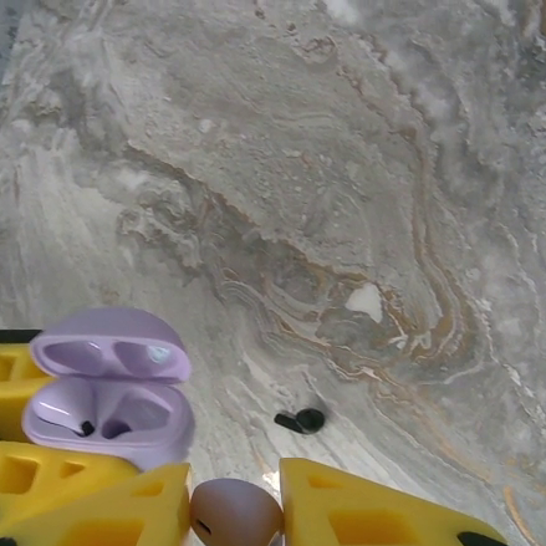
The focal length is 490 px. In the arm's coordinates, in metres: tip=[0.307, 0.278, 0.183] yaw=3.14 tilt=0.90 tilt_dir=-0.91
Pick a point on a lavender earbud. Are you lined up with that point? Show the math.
Lavender earbud: pixel (235, 516)
Where the gripper would land if lowered vertically: (236, 482)
Error right in the picture ≈ 0.003 m
Error up in the picture ≈ -0.005 m
Picture right, in the arm's axes = (cos(yaw), sin(yaw)) = (cos(3.14), sin(3.14)) = (-1.000, 0.002)
Picture up, in the arm's axes = (-sin(yaw), cos(yaw)) = (-0.002, -1.000)
Move = error right · picture right + error up · picture up = 0.003 · (-1.000, 0.002) + (-0.005) · (-0.002, -1.000) = (-0.003, 0.005) m
New position = tip + move = (0.307, 0.278) + (-0.003, 0.005) = (0.304, 0.283) m
Distance to move = √((-0.003)² + 0.005²) = 0.006 m
Lined up (within 0.02 m)? 0.006 < 0.02, so yes
